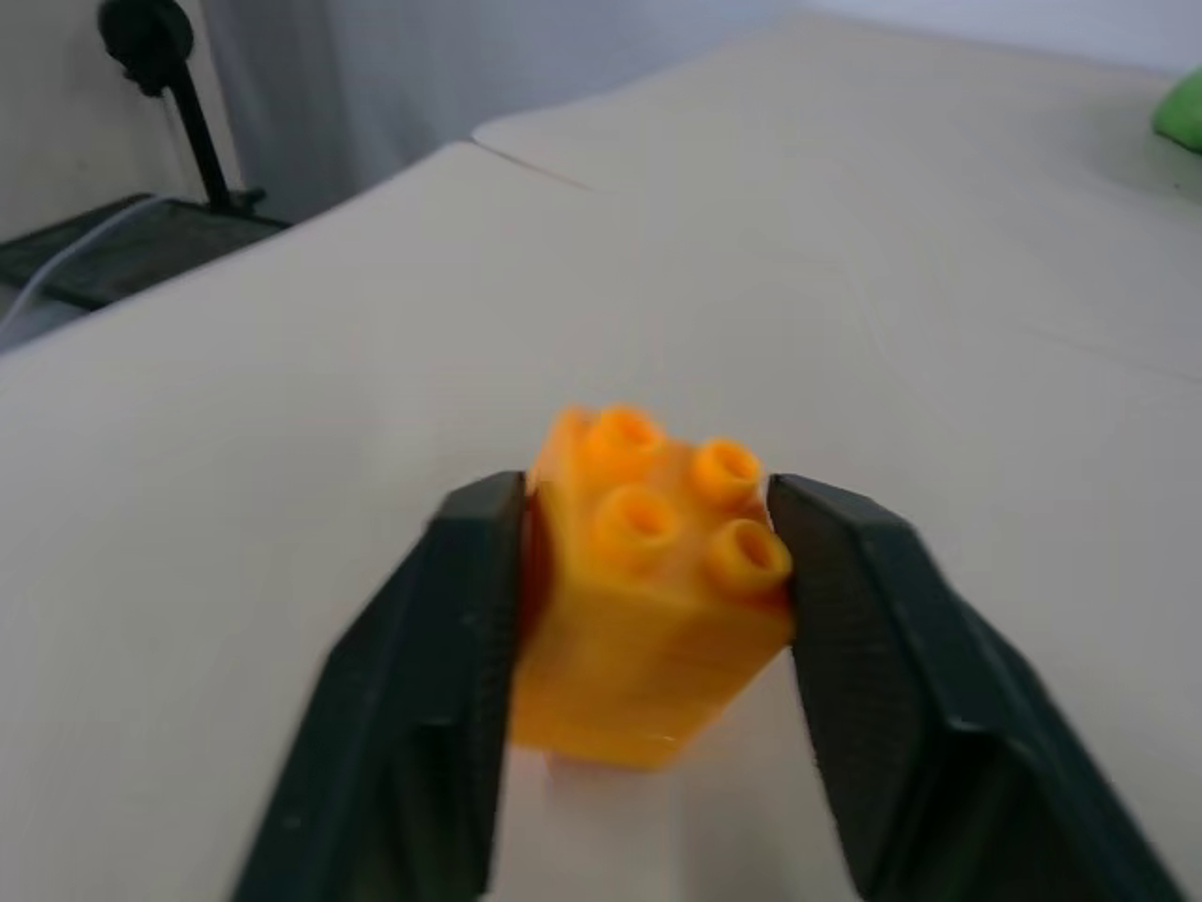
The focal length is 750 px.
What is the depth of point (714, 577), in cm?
8.7
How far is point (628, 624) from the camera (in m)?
0.09
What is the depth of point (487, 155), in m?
0.30
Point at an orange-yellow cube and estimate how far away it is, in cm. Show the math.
Location: (647, 585)
Endpoints: (546, 580), (787, 601)
Size in pixels = sqrt((787 - 546)^2 + (601 - 580)^2) = 242 px
Actual size ≈ 2.9 cm
Depth = focal length * actual size / size in pixels = 750 * 2.9 / 242 = 9.0 cm
